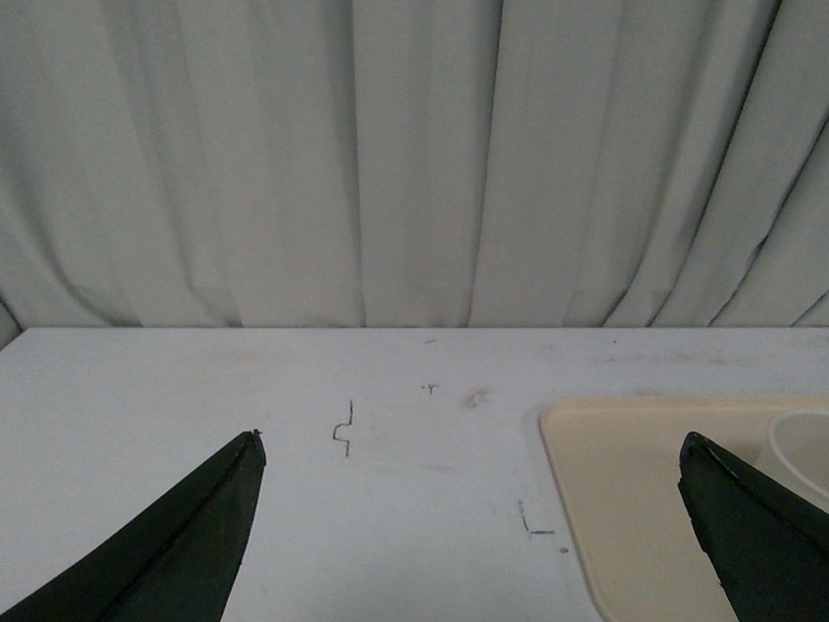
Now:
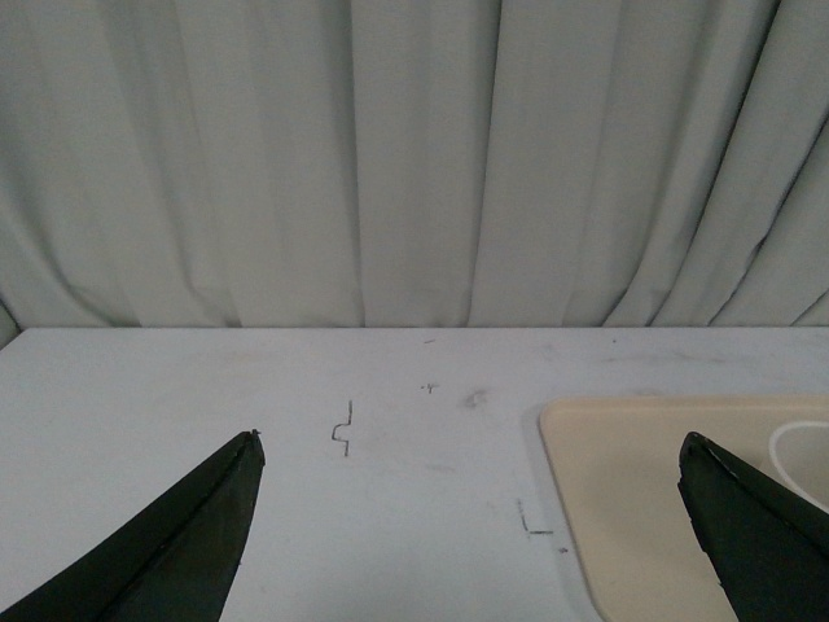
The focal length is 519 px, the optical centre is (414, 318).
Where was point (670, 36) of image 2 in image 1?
[671, 37]
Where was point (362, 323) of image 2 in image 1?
[362, 323]
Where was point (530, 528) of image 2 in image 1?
[531, 527]
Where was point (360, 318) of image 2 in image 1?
[361, 318]
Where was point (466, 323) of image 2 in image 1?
[467, 323]
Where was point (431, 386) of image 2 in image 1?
[432, 386]
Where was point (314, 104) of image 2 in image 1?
[315, 104]
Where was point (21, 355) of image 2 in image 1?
[22, 355]
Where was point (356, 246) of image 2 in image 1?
[357, 246]
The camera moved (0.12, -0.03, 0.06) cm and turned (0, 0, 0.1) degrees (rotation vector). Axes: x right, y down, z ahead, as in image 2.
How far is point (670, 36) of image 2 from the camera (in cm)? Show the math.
Same point in image 1: (671, 37)
Lens distortion: small
Without the rotation = (671, 37) rotated by (0, 0, -0.1) degrees = (671, 37)
Shift in x = 671 − 670 = 1 px, too small to triangulate
Depth by eye ≈ 42.8 cm
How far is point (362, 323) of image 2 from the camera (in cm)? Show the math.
Same point in image 1: (362, 323)
Lens distortion: small
Without the rotation = (362, 323) rotated by (0, 0, -0.1) degrees = (362, 323)
Shift in x = 362 − 362 = 0 px, too small to triangulate
Depth by eye ≈ 61.1 cm
